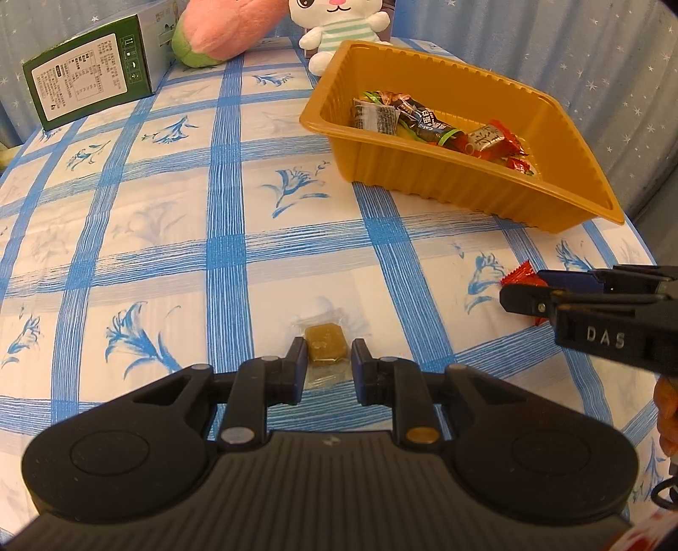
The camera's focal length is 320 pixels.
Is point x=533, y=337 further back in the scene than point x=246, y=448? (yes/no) Yes.
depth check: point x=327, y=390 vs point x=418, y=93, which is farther Point x=418, y=93 is more distant.
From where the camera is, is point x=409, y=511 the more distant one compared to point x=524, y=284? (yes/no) No.
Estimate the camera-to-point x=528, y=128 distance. About 308 millimetres from the camera.
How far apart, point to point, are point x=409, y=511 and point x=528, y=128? Straight line: 414 millimetres.
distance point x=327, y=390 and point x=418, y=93 Around 326 millimetres.
